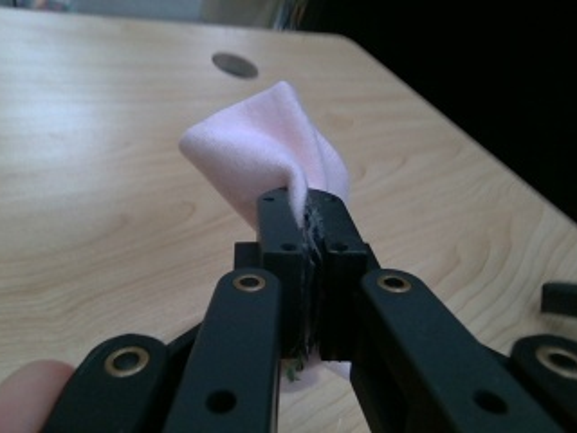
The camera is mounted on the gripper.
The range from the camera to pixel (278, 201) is 98 millimeters.
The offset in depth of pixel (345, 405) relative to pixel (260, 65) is -234 millimeters.
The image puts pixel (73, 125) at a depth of 245 millimeters.
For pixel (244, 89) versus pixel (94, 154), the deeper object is pixel (244, 89).
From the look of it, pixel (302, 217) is 96 millimeters from the camera.
